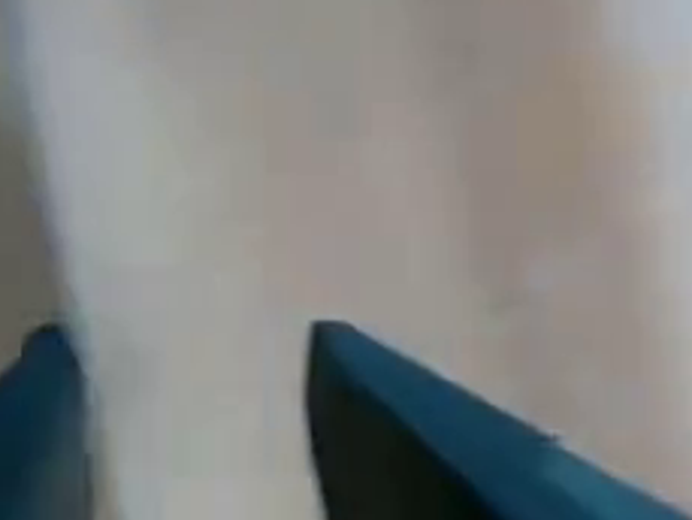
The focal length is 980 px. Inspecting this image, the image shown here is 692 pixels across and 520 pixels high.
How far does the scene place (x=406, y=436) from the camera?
8.3 cm

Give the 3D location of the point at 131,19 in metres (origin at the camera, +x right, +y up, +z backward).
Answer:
(-0.027, 0.031, -0.122)

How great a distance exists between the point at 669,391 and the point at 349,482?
0.07 m

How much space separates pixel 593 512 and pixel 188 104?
75 mm

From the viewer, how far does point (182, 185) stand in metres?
0.12

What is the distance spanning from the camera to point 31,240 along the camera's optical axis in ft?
0.39

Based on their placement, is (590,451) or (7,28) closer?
(7,28)

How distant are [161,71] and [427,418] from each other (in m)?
0.06

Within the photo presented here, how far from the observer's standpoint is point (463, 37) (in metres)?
0.14

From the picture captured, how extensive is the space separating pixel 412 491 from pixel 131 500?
5.1 centimetres

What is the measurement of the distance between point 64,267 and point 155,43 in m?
0.03

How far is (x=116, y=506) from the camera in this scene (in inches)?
4.77

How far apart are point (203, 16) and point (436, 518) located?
0.07 m

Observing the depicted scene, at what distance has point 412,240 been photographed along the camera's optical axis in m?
0.14

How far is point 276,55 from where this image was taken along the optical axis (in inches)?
5.11

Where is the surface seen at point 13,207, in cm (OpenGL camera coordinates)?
(-4.1, 0.6, -11.7)

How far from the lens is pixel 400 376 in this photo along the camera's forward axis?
3.70 inches

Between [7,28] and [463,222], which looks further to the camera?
[463,222]

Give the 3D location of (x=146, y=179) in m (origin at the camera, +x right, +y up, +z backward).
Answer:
(-0.025, 0.010, -0.123)

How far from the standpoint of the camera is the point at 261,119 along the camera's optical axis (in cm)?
12.9
